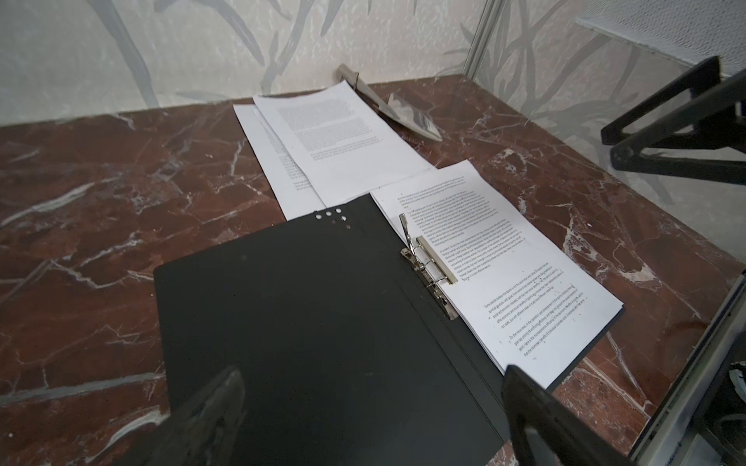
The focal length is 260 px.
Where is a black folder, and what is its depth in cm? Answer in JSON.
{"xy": [304, 303], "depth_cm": 28.3}
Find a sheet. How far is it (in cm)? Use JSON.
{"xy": [351, 154], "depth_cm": 45.8}
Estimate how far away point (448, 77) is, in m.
0.746
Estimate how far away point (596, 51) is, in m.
0.556
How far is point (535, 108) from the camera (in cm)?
68.2
